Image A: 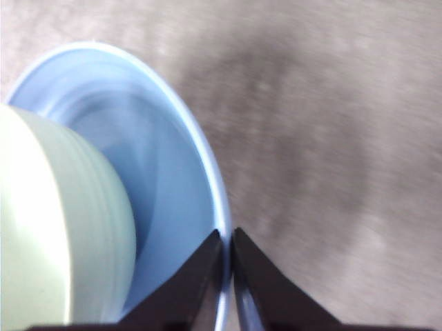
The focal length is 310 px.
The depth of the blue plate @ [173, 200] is 151 mm.
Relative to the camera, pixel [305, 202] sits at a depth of 198 mm.
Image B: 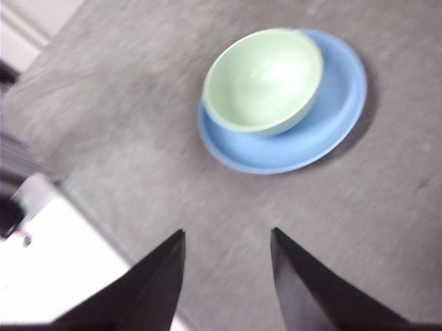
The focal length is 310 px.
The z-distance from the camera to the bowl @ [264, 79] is 407 mm.
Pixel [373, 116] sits 343 mm from the camera.
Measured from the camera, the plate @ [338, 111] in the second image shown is 356 mm away.
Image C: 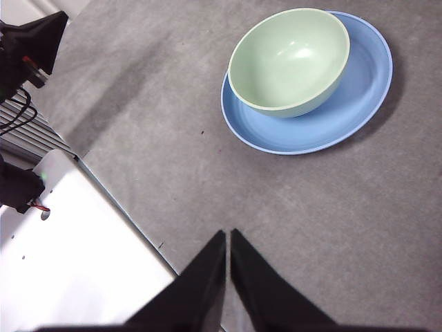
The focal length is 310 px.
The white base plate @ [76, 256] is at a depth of 435 mm.
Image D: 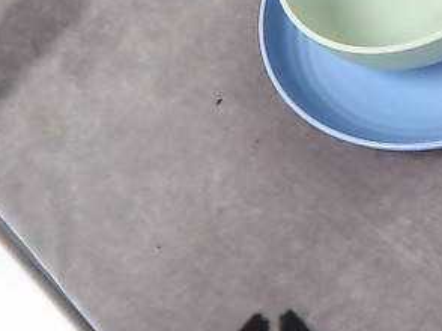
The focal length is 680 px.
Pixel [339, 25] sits 398 mm from the camera.
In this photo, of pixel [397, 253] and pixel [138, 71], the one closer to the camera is pixel [397, 253].
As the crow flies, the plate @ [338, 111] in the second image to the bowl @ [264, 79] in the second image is 107 mm.
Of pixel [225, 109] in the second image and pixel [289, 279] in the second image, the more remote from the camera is pixel [225, 109] in the second image.
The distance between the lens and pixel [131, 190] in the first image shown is 168 mm.
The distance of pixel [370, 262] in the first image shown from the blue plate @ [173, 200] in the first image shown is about 113 mm.
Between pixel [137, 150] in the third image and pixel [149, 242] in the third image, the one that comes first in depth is pixel [149, 242] in the third image.
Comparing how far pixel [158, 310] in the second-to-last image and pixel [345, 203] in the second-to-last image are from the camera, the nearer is pixel [158, 310] in the second-to-last image.
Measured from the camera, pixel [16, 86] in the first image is 179 mm away.
